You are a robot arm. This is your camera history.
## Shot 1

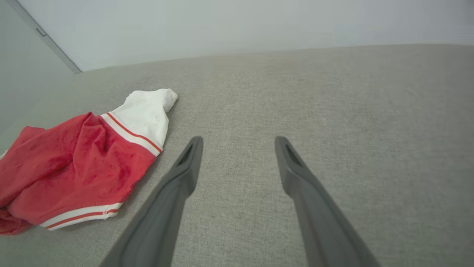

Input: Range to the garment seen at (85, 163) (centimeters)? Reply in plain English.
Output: The distance between the lens and the garment seen at (85, 163) is 24.3 centimeters.
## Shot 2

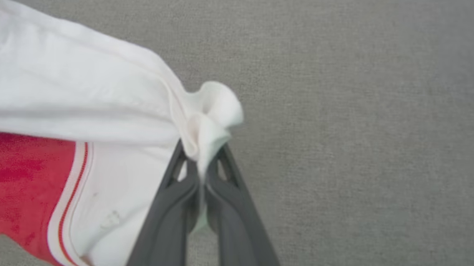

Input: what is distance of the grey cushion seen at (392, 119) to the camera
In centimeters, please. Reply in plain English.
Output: The distance from the camera to the grey cushion seen at (392, 119) comes out to 26.5 centimeters.
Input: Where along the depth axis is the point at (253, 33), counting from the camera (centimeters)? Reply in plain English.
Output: The point at (253, 33) lies at roughly 30.4 centimeters from the camera.
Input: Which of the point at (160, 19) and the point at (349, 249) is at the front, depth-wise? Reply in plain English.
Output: Of the point at (160, 19) and the point at (349, 249), the lower depth value goes to the point at (349, 249).
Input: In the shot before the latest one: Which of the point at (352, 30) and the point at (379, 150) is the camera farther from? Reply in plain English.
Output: Given the point at (352, 30) and the point at (379, 150), the farther one from the lens is the point at (352, 30).
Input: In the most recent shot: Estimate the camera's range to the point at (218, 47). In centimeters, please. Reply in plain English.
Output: From the lens, the point at (218, 47) is about 29.4 centimeters away.
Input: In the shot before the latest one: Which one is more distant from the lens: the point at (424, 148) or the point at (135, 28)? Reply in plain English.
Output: Of the point at (424, 148) and the point at (135, 28), the more distant from the viewpoint is the point at (135, 28).
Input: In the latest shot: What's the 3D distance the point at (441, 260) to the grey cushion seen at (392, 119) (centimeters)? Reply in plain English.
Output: The estimated distance from the grey cushion seen at (392, 119) to the point at (441, 260) is 10.8 centimeters.
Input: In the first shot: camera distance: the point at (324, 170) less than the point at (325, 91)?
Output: yes
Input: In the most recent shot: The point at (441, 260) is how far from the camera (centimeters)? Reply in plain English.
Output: The camera sees the point at (441, 260) at a depth of 22.2 centimeters.
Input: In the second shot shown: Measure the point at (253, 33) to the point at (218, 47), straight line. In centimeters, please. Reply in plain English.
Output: The Euclidean distance from the point at (253, 33) to the point at (218, 47) measures 3.9 centimeters.
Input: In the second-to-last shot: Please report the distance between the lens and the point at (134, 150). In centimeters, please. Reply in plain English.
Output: The point at (134, 150) has a depth from the camera of 23.9 centimeters.
